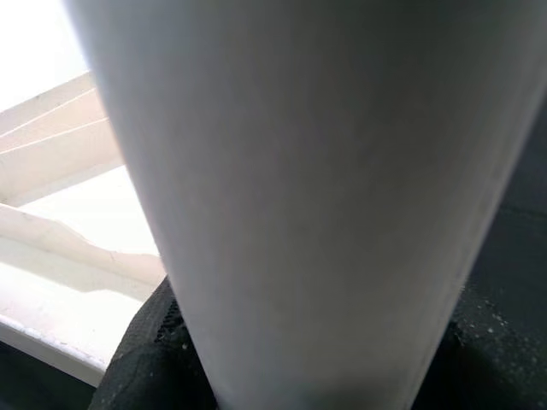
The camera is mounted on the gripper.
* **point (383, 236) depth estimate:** 1.9 in
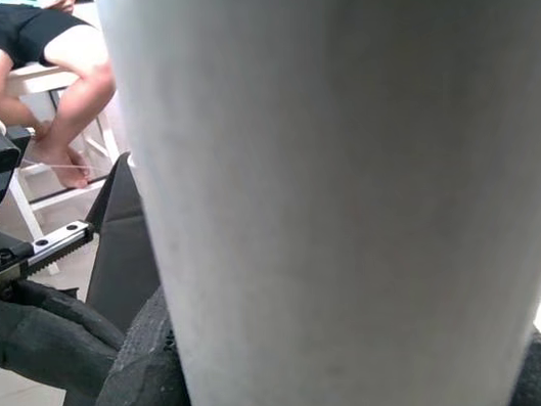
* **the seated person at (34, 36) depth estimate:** 37.3 in
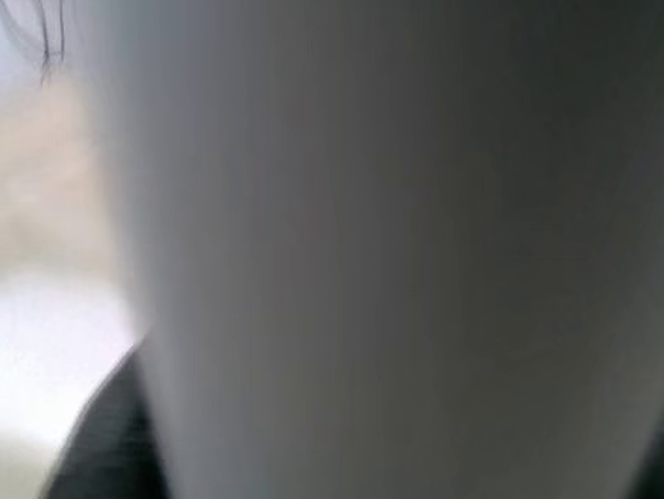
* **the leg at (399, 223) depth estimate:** 1.9 in
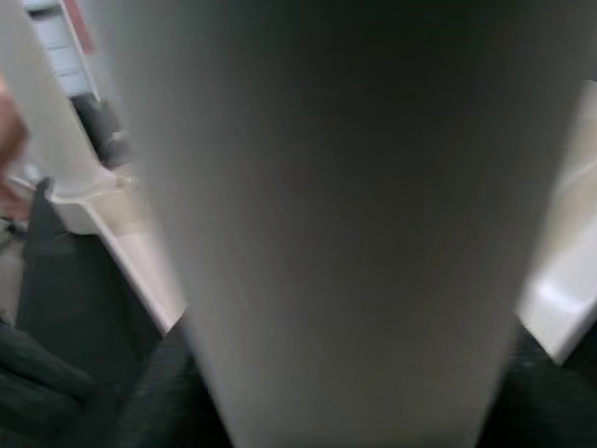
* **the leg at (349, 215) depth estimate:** 1.9 in
